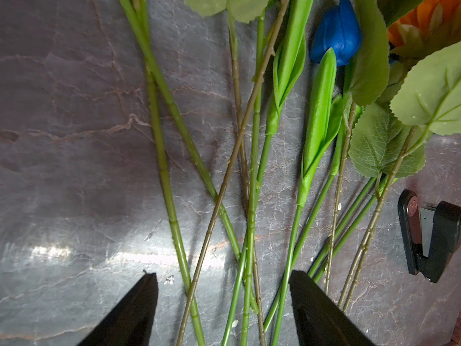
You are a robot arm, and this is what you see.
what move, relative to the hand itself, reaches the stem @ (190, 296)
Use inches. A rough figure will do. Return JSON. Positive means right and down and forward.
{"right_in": -1, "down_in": 2, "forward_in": 1}
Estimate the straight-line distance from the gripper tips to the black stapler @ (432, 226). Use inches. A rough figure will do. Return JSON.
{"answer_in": 13}
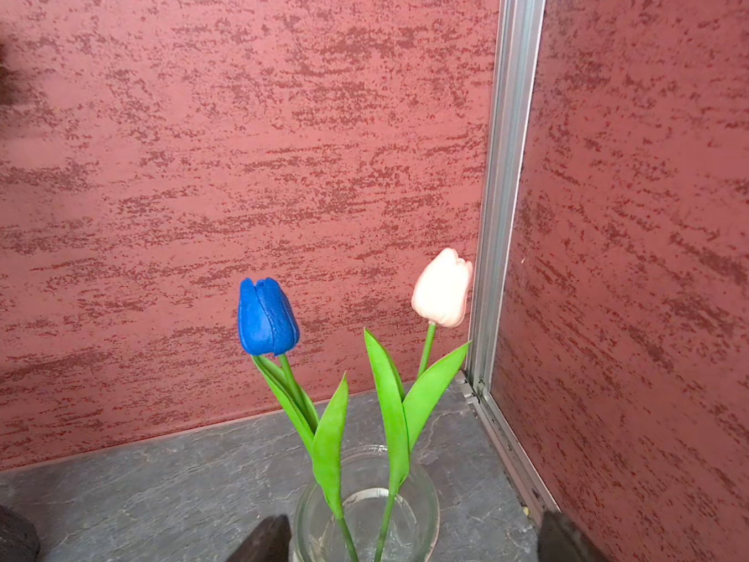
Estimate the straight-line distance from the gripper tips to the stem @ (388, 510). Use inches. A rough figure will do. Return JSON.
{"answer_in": 7}
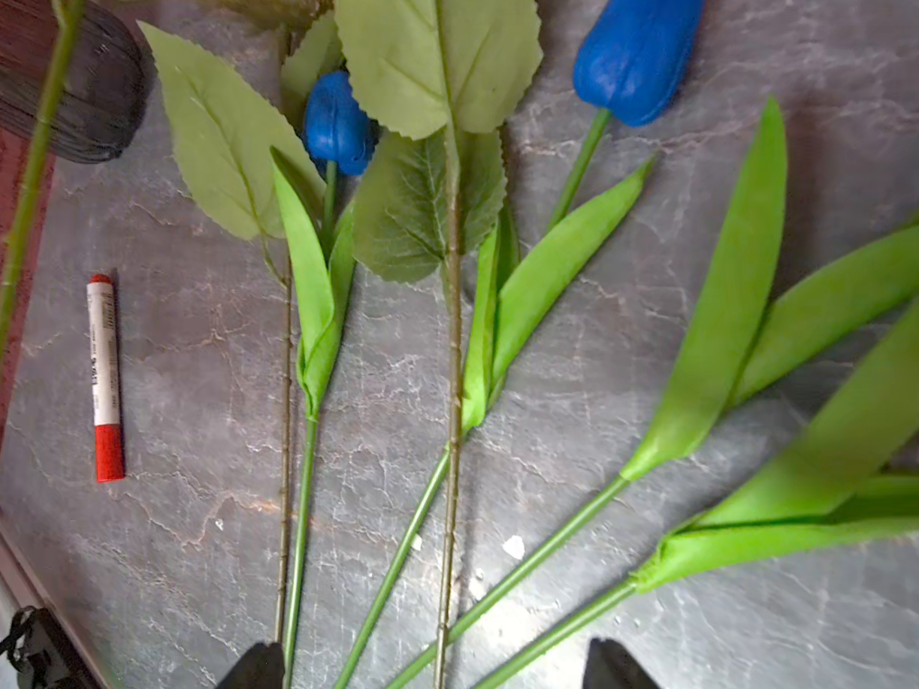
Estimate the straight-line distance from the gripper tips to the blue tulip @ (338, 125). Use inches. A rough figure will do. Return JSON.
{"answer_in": 9}
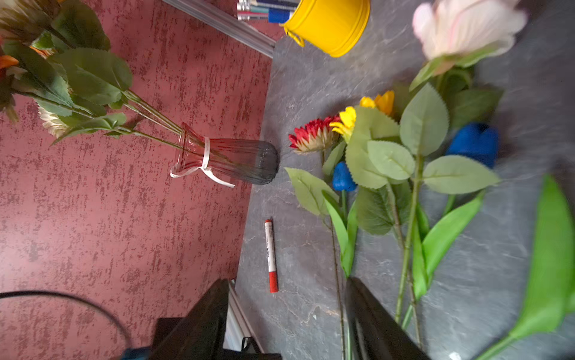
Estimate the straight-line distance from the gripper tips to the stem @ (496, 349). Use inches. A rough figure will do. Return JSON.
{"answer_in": 8}
